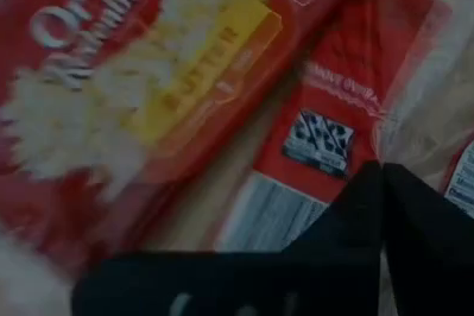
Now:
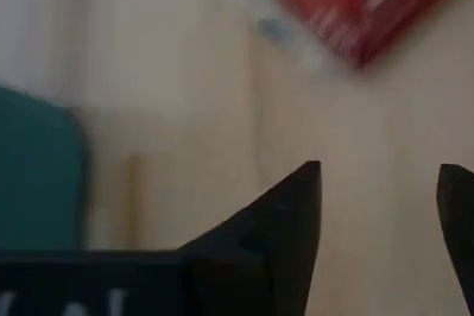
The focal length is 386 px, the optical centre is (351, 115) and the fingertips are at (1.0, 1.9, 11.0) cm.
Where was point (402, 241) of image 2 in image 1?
out of view
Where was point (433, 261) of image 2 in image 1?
out of view
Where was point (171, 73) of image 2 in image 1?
out of view
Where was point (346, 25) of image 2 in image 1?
[65, 240]
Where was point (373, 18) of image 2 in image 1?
[106, 217]
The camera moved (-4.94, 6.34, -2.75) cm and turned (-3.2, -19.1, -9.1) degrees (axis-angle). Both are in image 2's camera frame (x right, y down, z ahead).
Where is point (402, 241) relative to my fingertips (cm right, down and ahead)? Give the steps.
Match in image 1: out of view, so can't triangulate
Depth ≈ 16.8 cm
Right of the camera = (x - centre x) · depth / focal length = (402 - 351) · 16.8 / 386 = 2.2 cm
Down from the camera = (y - centre y) · depth / focal length = (241 - 115) · 16.8 / 386 = 5.5 cm
Offset = (right, down, depth) - fingertips = (2.2, 5.5, 16.8) - (1.0, 1.9, 11.0) = (1.2, 3.6, 5.8) cm
Between the fingers? no
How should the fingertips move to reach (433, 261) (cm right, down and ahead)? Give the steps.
Match in image 1: out of view, so can't triangulate
Depth ≈ 16.3 cm
Right of the camera = (x - centre x) · depth / focal length = (433 - 351) · 16.3 / 386 = 3.5 cm
Down from the camera = (y - centre y) · depth / focal length = (261 - 115) · 16.3 / 386 = 6.2 cm
Offset = (right, down, depth) - fingertips = (3.5, 6.2, 16.3) - (1.0, 1.9, 11.0) = (2.5, 4.3, 5.3) cm
Between the fingers? no
